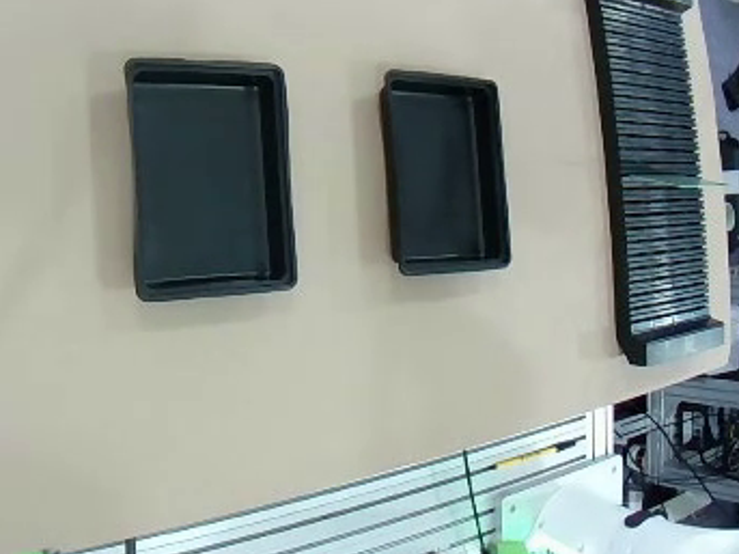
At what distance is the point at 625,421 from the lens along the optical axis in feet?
7.039

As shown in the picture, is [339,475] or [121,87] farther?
[339,475]

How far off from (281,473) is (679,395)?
174.7cm

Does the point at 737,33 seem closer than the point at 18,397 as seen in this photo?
No

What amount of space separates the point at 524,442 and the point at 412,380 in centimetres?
33.7

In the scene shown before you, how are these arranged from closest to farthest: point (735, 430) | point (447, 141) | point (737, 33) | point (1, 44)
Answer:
point (1, 44) < point (447, 141) < point (735, 430) < point (737, 33)

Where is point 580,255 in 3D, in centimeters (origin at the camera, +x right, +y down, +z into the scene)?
(24.5, -2.6, 87.8)

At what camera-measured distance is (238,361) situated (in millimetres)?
648

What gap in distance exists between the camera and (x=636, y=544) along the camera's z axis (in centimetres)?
90.3

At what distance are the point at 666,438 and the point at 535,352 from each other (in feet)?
4.986

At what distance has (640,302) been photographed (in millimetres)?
907

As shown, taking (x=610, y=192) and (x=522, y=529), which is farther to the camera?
(x=522, y=529)

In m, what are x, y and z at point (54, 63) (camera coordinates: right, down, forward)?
(-0.242, -0.171, 0.559)

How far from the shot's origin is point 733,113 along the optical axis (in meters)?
2.777

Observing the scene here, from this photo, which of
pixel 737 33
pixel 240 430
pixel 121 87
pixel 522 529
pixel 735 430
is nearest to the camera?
pixel 121 87

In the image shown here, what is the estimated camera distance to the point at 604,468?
1.096m

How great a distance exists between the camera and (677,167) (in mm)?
952

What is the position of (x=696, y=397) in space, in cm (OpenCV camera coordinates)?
(93.4, 32.6, 205.6)

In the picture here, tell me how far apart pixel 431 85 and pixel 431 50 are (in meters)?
0.048

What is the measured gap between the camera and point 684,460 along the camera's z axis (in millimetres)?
2119

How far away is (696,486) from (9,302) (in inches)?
80.10

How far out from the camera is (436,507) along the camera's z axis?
936mm

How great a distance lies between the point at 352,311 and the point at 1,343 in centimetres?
31.3
